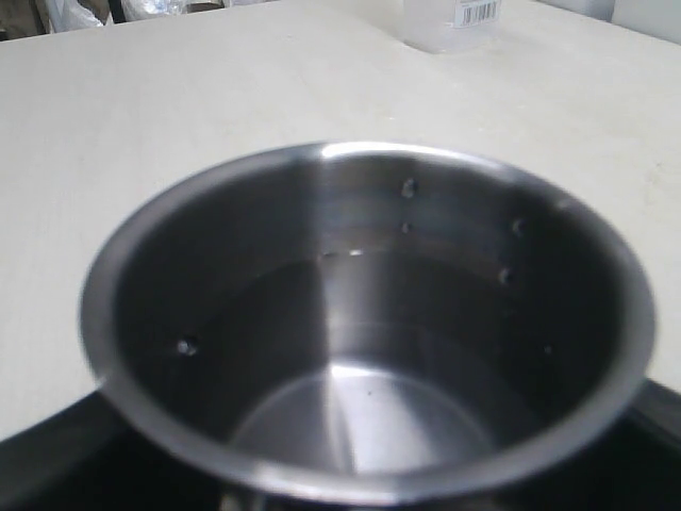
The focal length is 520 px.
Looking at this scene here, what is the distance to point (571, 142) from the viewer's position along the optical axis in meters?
0.268

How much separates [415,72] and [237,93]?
12.0 cm

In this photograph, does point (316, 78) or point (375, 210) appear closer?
point (375, 210)

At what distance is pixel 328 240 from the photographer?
0.127 metres

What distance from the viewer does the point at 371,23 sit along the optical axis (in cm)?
45.5

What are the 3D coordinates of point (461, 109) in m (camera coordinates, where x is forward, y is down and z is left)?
(0.307, -0.073, -0.071)

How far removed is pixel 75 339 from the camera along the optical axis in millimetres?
174

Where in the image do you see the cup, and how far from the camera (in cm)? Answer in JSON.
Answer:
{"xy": [362, 213], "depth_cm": 12.4}

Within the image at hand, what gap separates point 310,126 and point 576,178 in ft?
0.463

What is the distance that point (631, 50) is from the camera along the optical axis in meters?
0.373

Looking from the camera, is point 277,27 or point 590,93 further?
point 277,27

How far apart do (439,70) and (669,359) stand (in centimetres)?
25.0

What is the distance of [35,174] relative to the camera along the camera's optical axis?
0.869 feet

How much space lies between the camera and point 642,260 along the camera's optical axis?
0.194 meters

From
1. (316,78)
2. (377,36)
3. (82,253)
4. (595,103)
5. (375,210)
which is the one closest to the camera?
(375,210)

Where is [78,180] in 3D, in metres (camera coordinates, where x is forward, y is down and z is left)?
(0.258, -0.026, 0.128)

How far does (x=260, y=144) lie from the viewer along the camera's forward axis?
0.281 meters

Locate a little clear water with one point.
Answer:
[372, 405]
